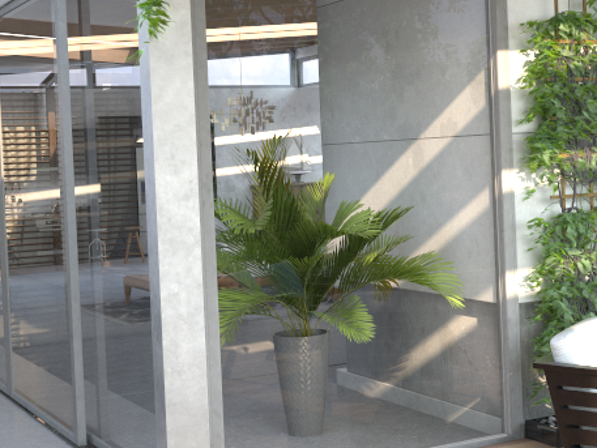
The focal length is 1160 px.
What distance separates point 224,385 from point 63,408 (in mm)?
1935

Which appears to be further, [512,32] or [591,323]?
[512,32]

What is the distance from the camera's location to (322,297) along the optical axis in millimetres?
5831

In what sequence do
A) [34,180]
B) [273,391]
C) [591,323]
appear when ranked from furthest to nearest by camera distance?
[34,180], [273,391], [591,323]

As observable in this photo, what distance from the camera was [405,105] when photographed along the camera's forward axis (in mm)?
6004

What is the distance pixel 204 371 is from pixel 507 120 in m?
2.13

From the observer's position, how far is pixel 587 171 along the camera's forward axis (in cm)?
632

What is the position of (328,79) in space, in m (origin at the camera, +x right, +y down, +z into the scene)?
(0.15, -0.73, 5.81)

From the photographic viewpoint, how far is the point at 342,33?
583 centimetres

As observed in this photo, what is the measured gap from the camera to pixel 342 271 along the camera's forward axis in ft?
19.3

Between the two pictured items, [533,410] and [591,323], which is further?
[533,410]

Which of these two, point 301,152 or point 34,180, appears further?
point 34,180

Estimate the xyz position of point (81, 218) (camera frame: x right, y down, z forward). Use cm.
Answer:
(-125, -3, 692)

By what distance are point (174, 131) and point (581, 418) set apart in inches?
88.6

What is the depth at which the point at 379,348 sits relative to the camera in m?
5.98

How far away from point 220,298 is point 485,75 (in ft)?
6.26

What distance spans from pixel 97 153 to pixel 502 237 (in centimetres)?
228

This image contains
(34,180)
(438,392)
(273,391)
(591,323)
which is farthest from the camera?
(34,180)

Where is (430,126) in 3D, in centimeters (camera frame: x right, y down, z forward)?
(70, -52, 607)

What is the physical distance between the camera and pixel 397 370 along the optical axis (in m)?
6.03

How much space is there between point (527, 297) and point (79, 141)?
2.73 meters

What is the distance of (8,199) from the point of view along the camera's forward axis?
8.28 m

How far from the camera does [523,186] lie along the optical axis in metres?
6.32
